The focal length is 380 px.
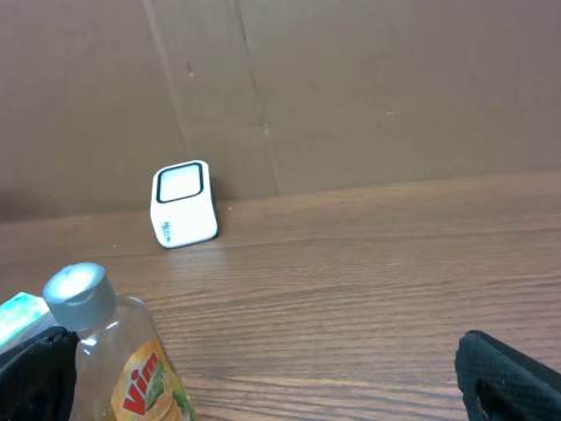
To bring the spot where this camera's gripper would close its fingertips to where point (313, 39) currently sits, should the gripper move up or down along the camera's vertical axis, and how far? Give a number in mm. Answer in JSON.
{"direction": "up", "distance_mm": 277}

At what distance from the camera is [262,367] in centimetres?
32.6

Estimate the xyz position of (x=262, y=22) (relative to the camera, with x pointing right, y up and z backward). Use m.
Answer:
(-0.026, 0.268, -0.538)

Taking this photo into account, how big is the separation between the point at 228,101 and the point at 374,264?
350mm

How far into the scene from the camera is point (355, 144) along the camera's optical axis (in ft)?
1.949

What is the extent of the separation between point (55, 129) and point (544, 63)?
791 millimetres

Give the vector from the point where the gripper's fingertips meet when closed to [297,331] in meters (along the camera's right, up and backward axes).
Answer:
(0.017, -0.079, -0.261)

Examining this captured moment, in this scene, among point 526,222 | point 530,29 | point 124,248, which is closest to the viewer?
point 526,222

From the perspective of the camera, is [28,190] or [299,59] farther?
[28,190]

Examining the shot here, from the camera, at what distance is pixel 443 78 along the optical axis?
525 millimetres

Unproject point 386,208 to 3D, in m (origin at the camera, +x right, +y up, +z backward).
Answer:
(0.150, 0.003, -0.540)

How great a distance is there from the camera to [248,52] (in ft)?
1.841

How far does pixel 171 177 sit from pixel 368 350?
15.72 inches

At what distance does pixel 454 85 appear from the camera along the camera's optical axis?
0.526 m

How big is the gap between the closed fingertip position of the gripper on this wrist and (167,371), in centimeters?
16.9

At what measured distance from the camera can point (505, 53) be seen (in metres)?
0.496

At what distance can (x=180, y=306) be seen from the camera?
0.424m

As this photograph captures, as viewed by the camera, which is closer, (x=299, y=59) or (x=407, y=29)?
(x=407, y=29)

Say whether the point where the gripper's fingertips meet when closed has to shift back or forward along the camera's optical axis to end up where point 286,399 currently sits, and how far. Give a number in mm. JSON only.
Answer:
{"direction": "forward", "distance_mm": 199}

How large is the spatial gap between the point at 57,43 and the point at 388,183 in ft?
1.935

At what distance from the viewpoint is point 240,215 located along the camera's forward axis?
2.016 ft

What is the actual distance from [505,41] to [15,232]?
2.952 feet

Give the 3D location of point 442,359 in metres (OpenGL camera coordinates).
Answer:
(0.128, -0.117, -0.299)

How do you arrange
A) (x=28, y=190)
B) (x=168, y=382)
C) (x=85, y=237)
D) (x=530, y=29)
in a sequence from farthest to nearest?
(x=28, y=190)
(x=85, y=237)
(x=530, y=29)
(x=168, y=382)

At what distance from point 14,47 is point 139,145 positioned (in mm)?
262

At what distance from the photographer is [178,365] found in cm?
34.7

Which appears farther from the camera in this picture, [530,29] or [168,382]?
[530,29]
